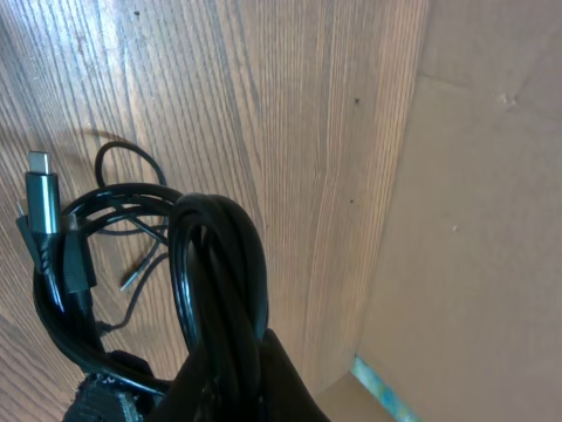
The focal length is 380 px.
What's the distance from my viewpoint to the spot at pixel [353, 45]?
42.1 centimetres.
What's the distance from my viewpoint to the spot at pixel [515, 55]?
42.9 centimetres.
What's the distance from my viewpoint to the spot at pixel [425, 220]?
61.3 centimetres.
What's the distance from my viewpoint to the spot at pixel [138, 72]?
29.0 centimetres.
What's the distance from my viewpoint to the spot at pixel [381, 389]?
91.7 centimetres.
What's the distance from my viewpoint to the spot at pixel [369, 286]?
78.1 centimetres.
